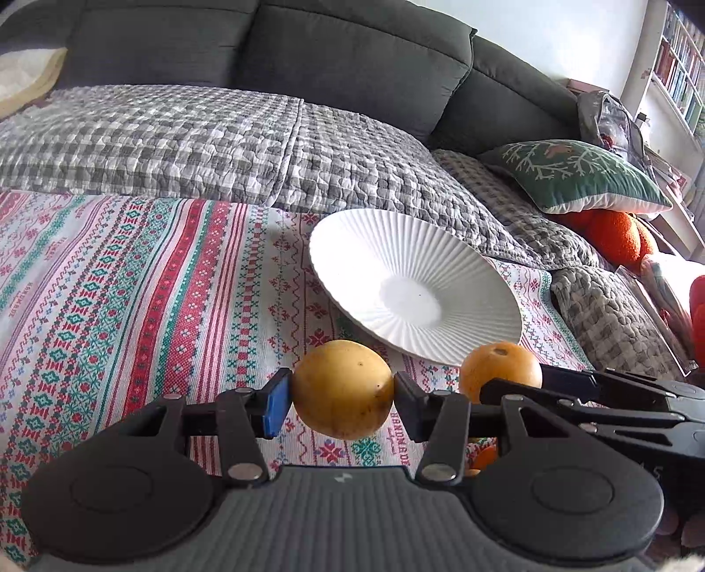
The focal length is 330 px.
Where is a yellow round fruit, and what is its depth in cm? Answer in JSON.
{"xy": [343, 389], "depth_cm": 12.9}
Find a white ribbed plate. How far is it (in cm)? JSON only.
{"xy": [378, 251], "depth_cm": 33.2}
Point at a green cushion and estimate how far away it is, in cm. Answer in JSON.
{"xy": [573, 174], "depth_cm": 46.7}
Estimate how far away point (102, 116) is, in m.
0.312
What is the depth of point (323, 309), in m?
0.262
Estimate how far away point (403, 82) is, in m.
0.692
